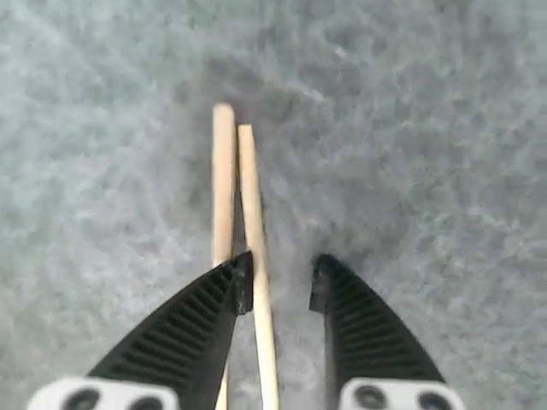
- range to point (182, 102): 11.2 centimetres
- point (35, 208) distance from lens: 13.1 centimetres
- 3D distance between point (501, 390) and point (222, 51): 13.8 centimetres
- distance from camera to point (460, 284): 11.7 centimetres
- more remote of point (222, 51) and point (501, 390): point (501, 390)
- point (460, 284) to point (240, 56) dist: 9.2 centimetres
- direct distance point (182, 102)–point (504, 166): 9.1 centimetres
